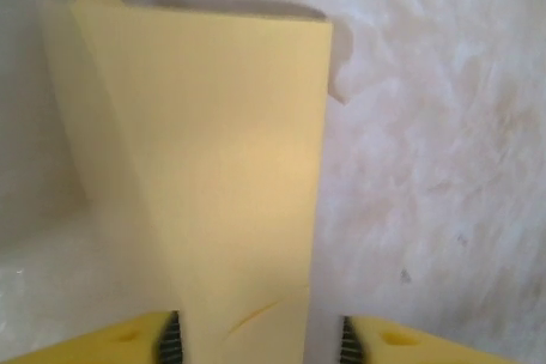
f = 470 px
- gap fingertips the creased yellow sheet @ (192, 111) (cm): 6.3
